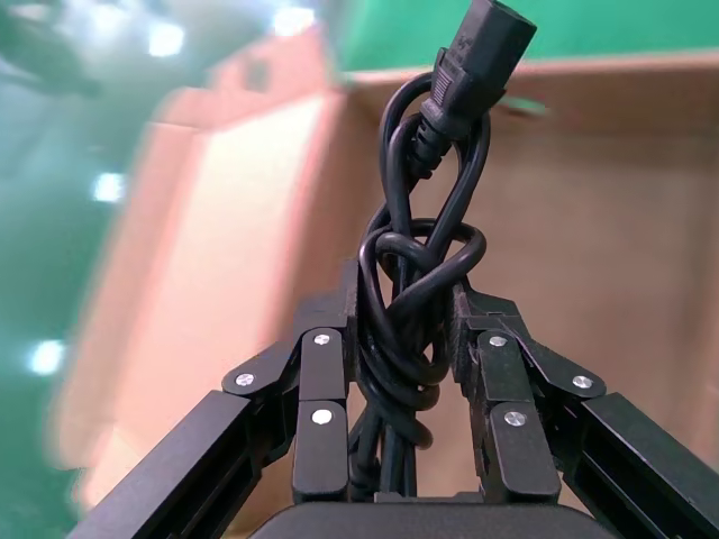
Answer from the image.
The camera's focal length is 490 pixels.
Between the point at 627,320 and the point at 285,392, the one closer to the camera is the point at 285,392.
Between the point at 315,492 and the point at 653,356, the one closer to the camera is the point at 315,492.
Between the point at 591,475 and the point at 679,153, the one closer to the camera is the point at 591,475.
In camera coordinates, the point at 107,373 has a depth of 348mm.
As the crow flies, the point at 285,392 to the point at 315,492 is 32mm.
